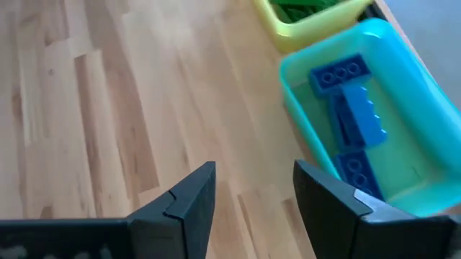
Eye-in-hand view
Looking at the gripper, you'd find the teal bin at column 415, row 161 off to the right in this shot.
To line up with the gripper, the blue block at column 348, row 70 must be moved to the left in this image.
Along the image's vertical axis, the teal bin at column 415, row 161 is displaced from the blue block at column 348, row 70 in this direction: down.
